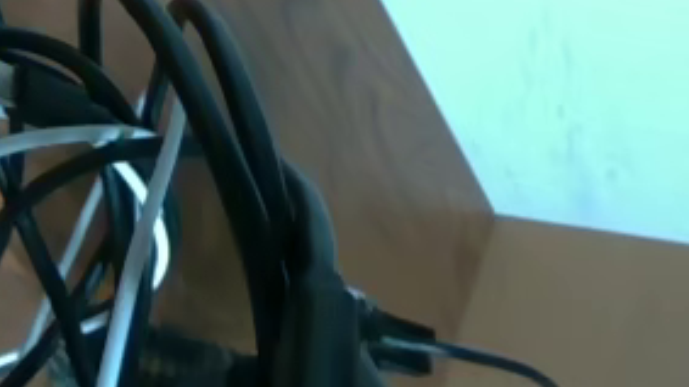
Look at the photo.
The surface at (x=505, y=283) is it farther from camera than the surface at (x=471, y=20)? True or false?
true

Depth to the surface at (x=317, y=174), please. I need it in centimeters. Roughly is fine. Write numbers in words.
sixty-five centimetres

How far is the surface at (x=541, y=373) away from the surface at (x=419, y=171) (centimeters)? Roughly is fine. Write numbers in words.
twenty-nine centimetres

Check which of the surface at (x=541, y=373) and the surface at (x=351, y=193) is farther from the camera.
the surface at (x=541, y=373)

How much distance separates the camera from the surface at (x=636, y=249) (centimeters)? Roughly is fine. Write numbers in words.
ninety-six centimetres

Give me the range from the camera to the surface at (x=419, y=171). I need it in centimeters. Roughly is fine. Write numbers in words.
eighty-three centimetres

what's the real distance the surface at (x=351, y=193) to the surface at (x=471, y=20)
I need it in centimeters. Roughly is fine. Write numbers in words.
eighteen centimetres

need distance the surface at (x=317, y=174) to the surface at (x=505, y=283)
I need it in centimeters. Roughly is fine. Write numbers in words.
forty-four centimetres

